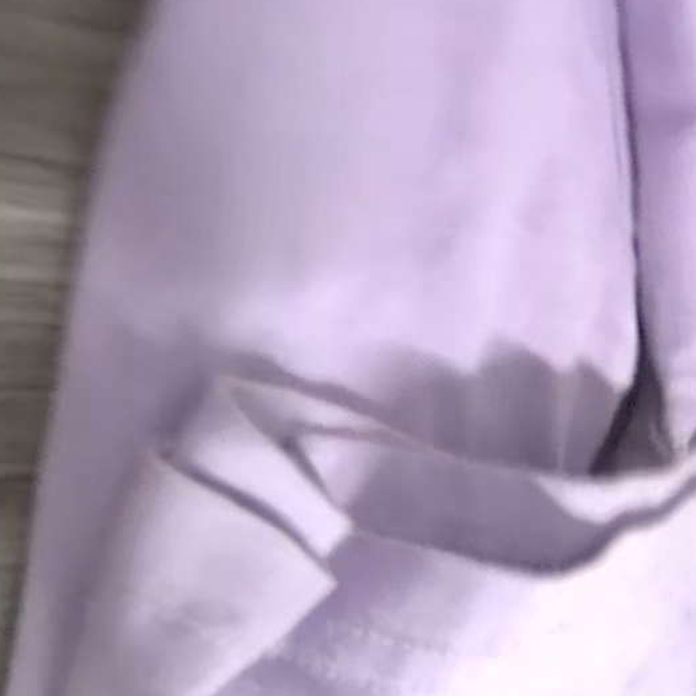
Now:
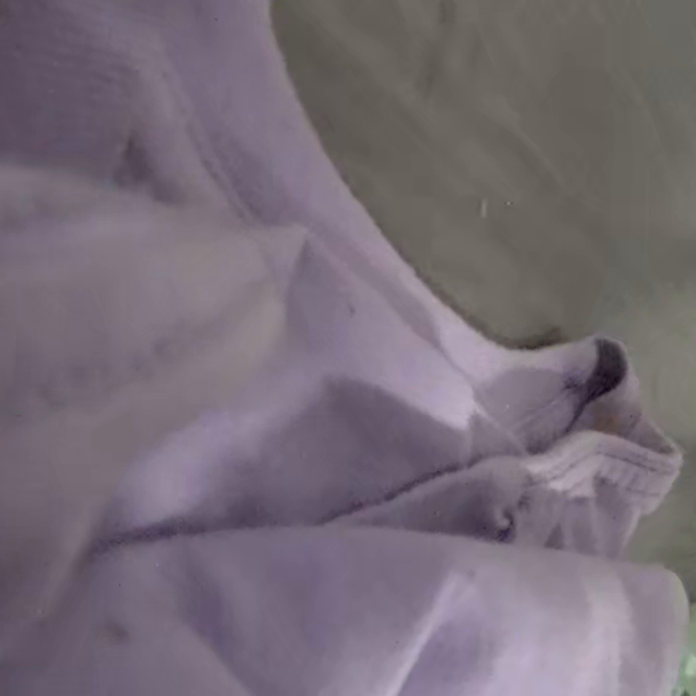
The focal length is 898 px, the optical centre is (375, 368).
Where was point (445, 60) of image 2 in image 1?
hidden
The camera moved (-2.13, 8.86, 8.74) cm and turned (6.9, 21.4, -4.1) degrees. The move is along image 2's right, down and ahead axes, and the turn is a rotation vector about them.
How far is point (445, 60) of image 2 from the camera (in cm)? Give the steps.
Match in image 1: hidden, so can't triangulate
Estimated depth ≈ 14.1 cm
